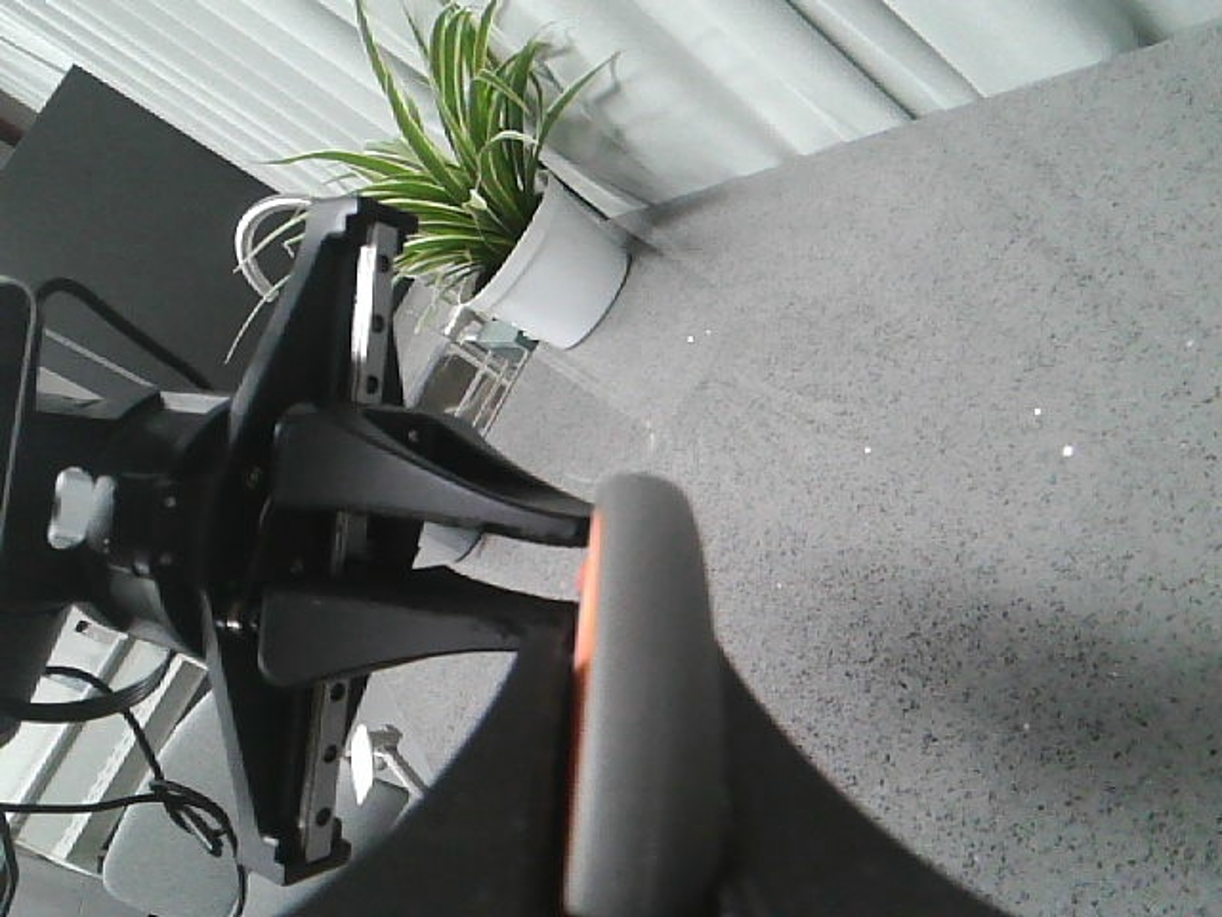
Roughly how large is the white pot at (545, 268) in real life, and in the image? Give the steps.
True span ≈ 15.3 cm
Opposite edges: (523, 331), (597, 215)
Span in the image = √((597 − 523)² + (331 − 215)²) = 138 px
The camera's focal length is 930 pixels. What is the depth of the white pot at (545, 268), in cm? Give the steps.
Depth = focal length × true span / span in the image = 930 × 15.3 / 138 = 103.1 cm
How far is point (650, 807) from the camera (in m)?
0.062
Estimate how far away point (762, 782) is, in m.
0.069
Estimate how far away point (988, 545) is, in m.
0.440
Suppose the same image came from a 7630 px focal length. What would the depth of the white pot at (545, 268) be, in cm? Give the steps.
Depth = focal length × true span / span in the image = 7630 × 15.3 / 138 = 845.9 cm
